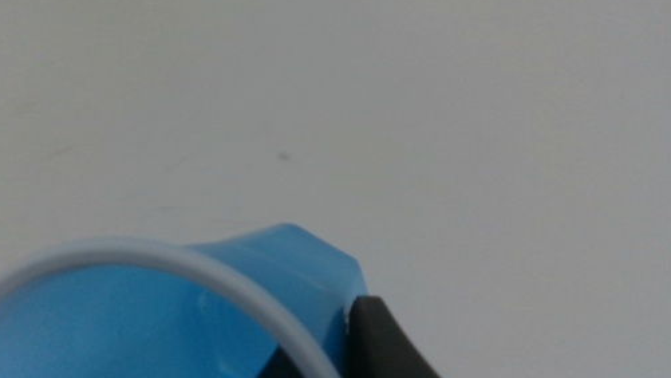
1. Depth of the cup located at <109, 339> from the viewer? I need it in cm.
16 centimeters
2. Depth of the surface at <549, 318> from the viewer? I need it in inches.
11 inches
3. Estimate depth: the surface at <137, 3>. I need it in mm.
329 millimeters
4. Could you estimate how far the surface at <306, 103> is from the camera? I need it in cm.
31 centimeters
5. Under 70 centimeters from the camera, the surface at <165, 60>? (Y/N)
Y
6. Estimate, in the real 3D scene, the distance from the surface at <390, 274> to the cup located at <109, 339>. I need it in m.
0.16 meters
